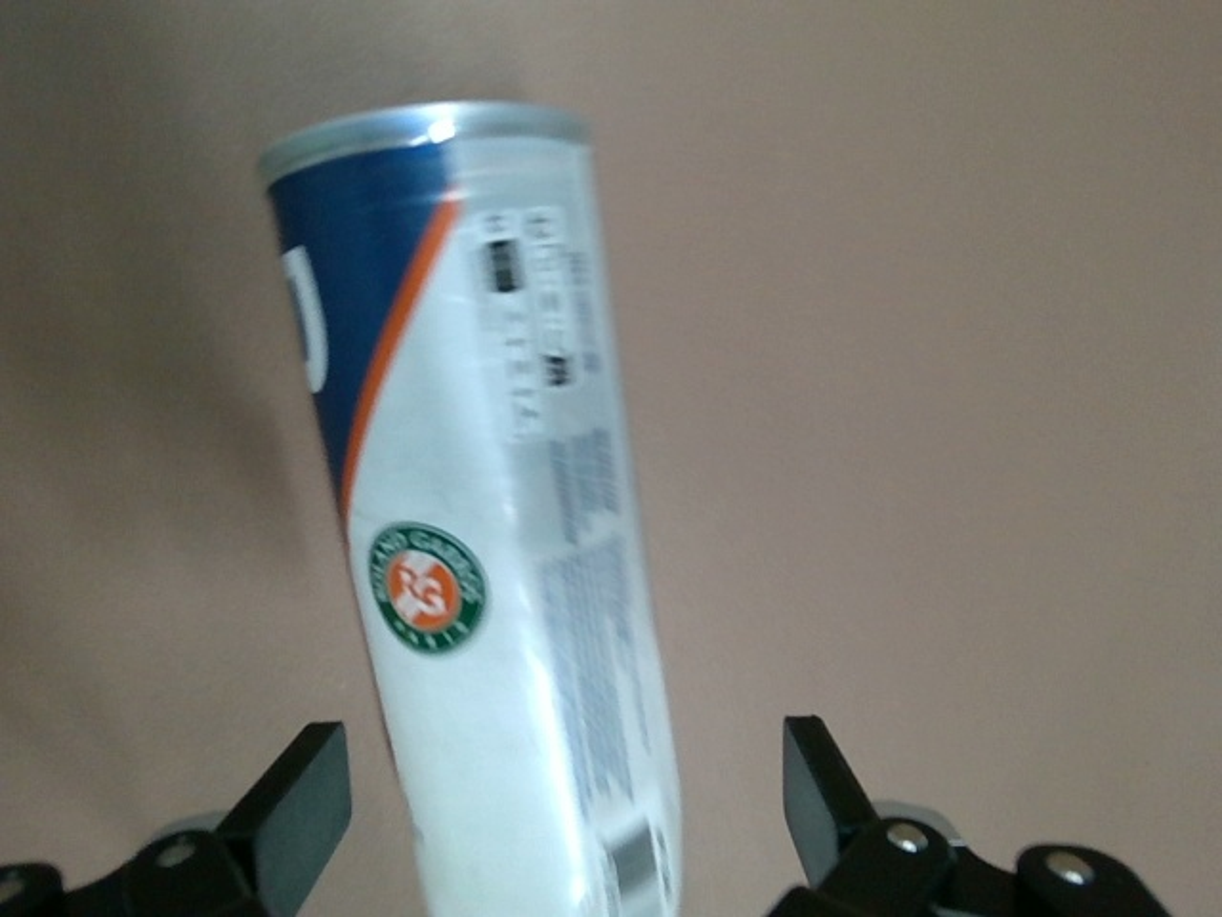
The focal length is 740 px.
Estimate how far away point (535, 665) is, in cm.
15.3
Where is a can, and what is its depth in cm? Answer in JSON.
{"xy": [440, 224], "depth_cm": 13.6}
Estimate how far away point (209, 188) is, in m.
0.192
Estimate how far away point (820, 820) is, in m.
0.122
